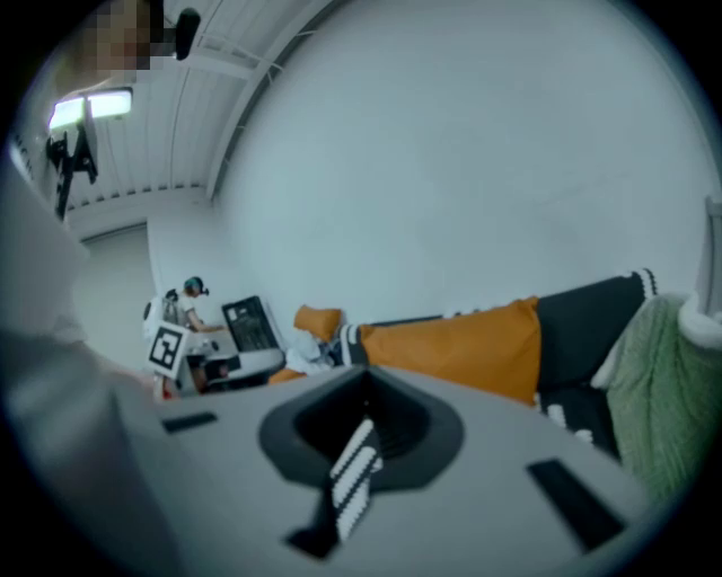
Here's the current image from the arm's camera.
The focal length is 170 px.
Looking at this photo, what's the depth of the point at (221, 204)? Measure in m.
Estimated at 1.763 m.
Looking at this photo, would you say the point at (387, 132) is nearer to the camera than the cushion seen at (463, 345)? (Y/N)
N
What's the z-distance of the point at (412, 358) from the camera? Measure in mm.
Looks like 406 mm.
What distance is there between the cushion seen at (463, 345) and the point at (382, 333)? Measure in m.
approx 0.236 m
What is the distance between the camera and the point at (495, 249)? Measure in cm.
About 45.0 cm from the camera.
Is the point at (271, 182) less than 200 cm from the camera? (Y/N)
Y
